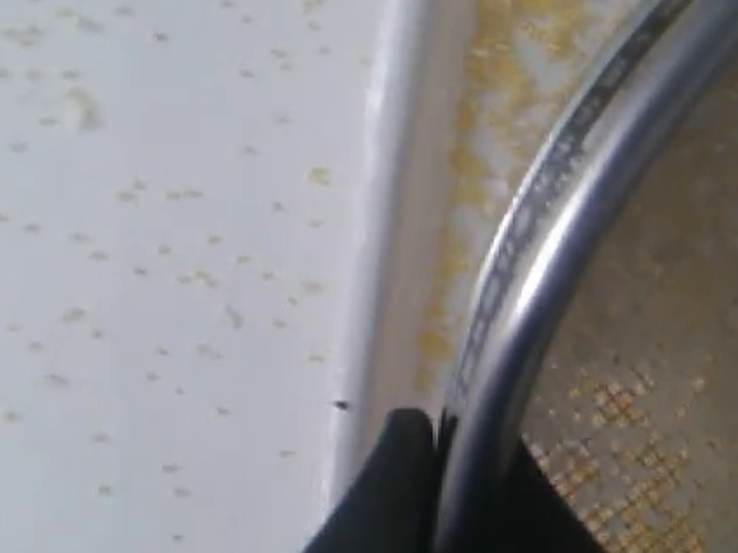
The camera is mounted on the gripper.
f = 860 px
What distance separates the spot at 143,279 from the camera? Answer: 176 millimetres
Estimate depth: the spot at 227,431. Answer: 185 millimetres
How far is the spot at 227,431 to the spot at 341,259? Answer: 44 millimetres
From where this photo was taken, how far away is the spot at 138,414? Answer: 181 millimetres
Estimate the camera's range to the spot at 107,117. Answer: 169 millimetres
